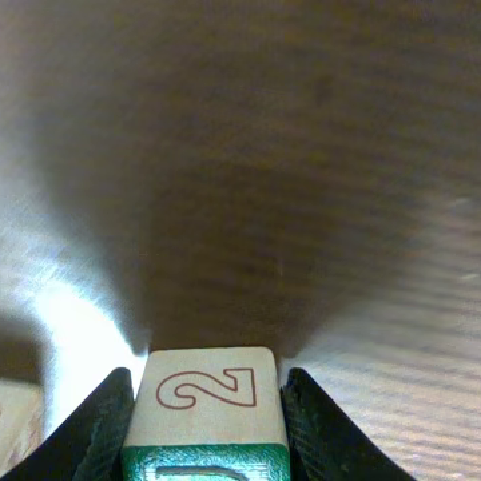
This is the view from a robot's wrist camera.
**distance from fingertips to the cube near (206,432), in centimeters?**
It measures 2 cm.

